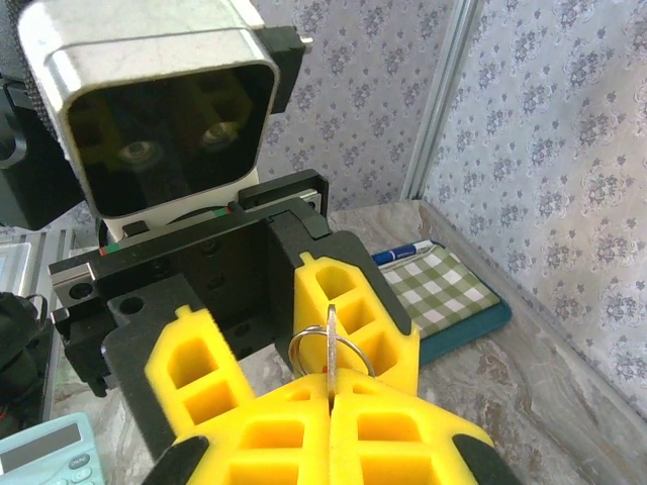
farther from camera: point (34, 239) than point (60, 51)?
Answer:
yes
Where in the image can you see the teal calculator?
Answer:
(45, 450)
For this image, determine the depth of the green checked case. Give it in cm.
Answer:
68.5 cm
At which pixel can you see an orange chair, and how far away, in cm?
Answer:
not in view
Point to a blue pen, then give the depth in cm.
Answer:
(404, 253), 73.7 cm
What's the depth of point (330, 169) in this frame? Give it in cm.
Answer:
85.0 cm
